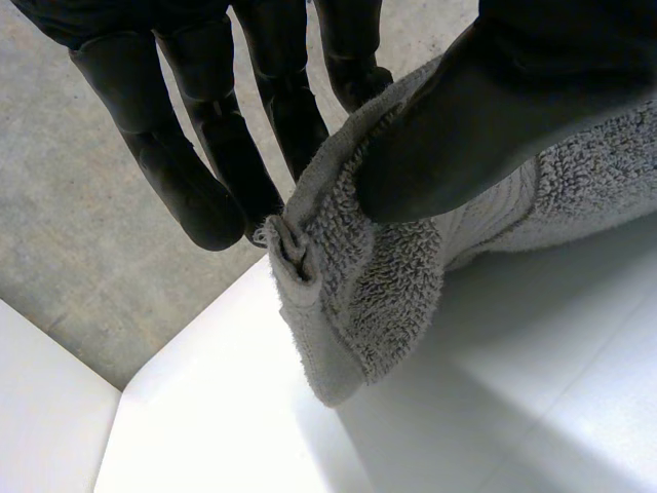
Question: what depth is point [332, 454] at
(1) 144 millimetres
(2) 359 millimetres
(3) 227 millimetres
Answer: (3)

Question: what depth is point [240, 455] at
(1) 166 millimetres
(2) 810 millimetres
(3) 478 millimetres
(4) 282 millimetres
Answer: (4)

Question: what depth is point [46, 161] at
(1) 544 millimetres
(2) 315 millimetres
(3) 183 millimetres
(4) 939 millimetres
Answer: (1)

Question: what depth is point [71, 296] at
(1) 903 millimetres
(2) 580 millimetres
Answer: (2)

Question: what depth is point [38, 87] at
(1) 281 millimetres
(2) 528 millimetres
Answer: (2)

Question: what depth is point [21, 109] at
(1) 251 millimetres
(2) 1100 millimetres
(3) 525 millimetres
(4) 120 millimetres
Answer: (3)

